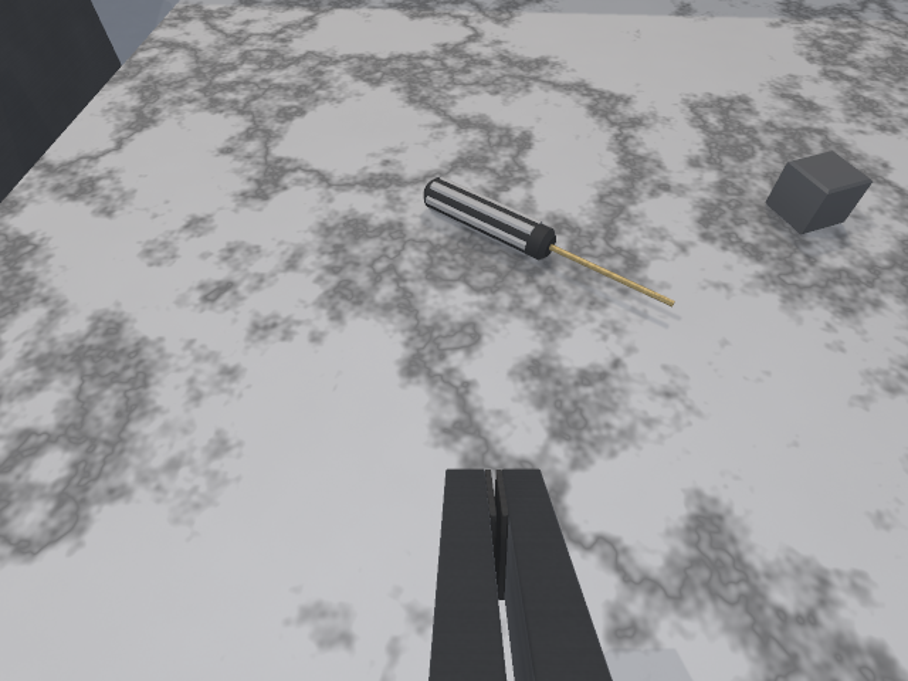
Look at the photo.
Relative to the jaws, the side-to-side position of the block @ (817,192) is 183 millimeters to the right.
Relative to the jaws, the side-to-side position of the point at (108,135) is 237 millimeters to the left.
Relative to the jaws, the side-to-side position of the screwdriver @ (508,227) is 21 millimeters to the right.
